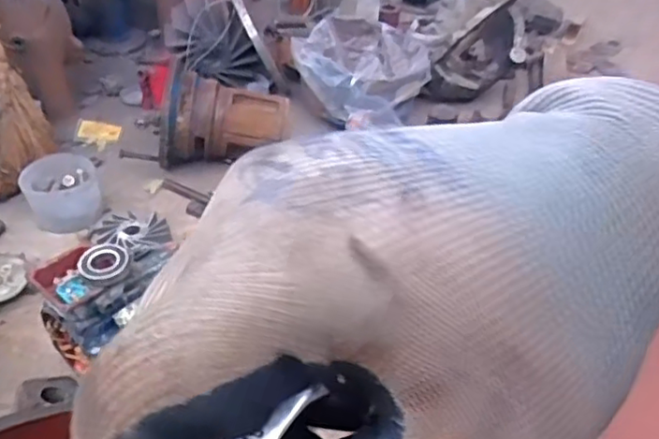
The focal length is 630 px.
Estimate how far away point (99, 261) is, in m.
0.861
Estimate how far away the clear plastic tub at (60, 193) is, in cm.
130.6
